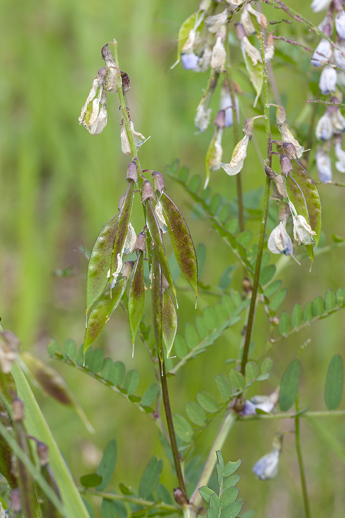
Looking at the picture, what's the actual width of the dried flower at <96, 105>? In centimetres, please.
approximately 0.5 cm
Estimate the real-world distance between the dried flower at <96, 105> and the plant stem at <264, 219>. In centimetres, please.
approximately 5.3 cm
what length is the purple-tinged pod at <157, 303>
In centimetres, please.
approximately 2.7 cm
Please, the length of the dried flower at <96, 105>? In centimetres, please.
approximately 1.7 cm
